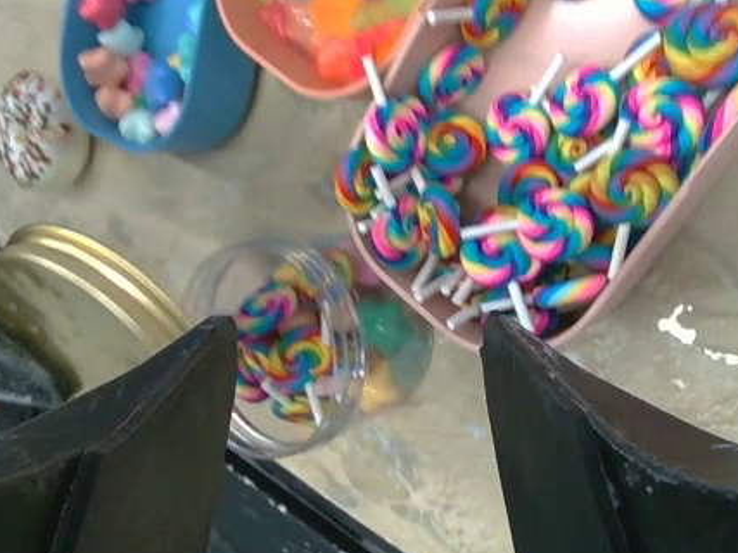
1. Point column 280, row 227 is less than 500 mm from camera, true? (Y/N)
Y
2. what is distance of point column 699, row 178 to the camera
181 mm
3. Give me the depth of point column 95, row 514.
70 mm
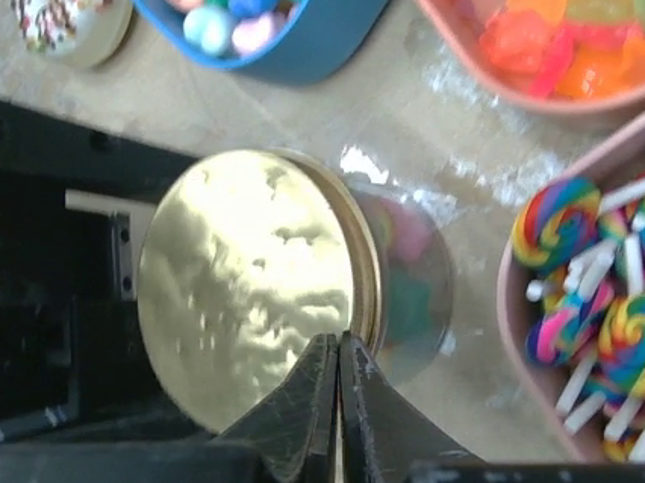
4. Point column 536, row 421 is less than 300 mm from camera, true? (Y/N)
Y
5. what is distance of point column 344, row 364 to the camera
120 mm
6. Give me the depth of point column 553, row 111.
143 mm
